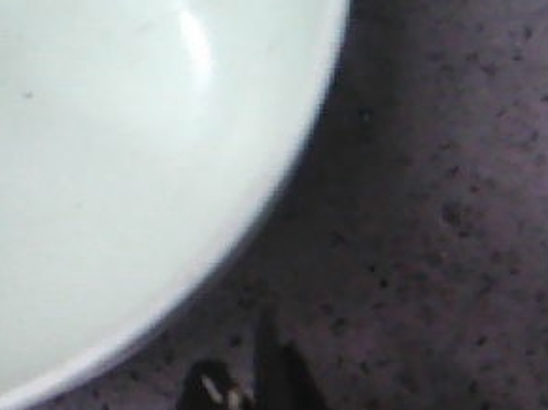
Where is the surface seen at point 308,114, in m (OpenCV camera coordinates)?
(0.004, -0.011, 0.114)

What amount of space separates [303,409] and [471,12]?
0.10 meters

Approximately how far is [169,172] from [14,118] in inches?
1.36

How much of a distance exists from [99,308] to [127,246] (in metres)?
0.01

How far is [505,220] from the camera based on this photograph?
0.17 m

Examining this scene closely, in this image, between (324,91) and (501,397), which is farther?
(501,397)

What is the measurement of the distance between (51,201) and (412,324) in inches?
2.78

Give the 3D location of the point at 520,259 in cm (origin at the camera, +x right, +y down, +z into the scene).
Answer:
(4.3, 0.9, 16.5)

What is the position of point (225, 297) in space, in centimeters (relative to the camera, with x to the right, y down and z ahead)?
(-0.9, 1.7, 17.0)

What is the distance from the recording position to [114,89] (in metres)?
0.18

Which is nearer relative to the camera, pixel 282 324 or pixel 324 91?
pixel 324 91

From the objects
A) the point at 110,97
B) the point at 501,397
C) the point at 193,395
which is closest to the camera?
the point at 193,395

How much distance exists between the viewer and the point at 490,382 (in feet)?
0.53

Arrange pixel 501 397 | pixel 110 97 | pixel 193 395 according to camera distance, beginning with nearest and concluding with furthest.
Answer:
pixel 193 395 < pixel 501 397 < pixel 110 97

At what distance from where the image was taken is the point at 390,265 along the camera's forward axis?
0.17 m

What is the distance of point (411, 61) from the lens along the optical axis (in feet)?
0.58

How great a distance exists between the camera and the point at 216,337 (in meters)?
0.17

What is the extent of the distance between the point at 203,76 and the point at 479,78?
0.169ft

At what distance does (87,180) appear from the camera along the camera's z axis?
175 millimetres

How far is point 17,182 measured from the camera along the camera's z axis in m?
0.18

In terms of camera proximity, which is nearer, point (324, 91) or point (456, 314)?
point (324, 91)

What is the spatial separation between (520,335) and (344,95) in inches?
2.12

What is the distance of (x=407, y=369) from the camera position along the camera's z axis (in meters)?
0.16
